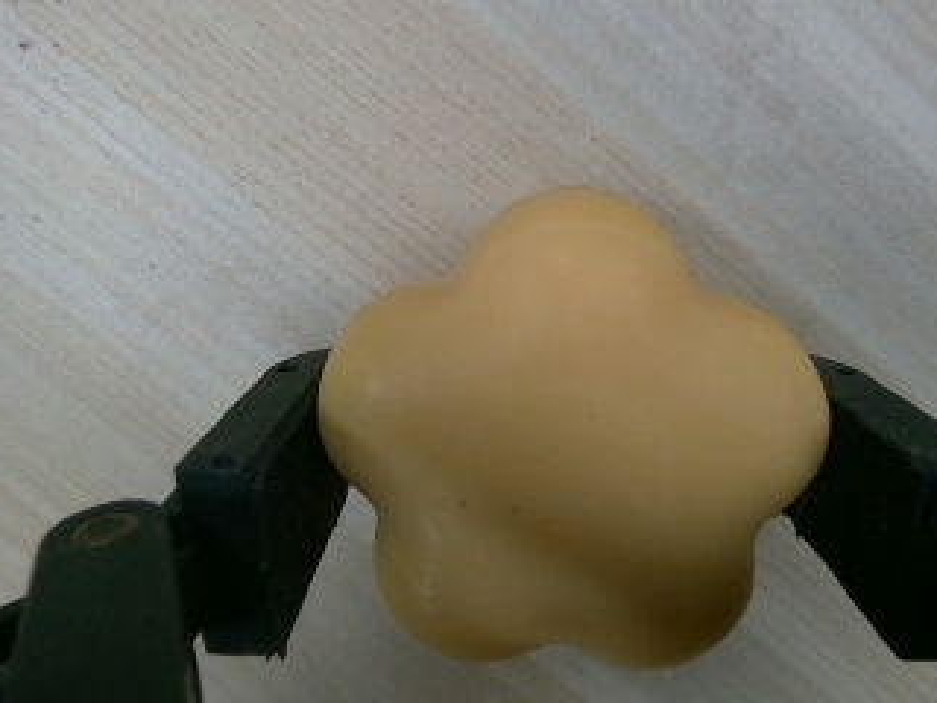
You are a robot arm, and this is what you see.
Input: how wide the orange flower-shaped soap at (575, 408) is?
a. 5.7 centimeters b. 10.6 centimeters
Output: a
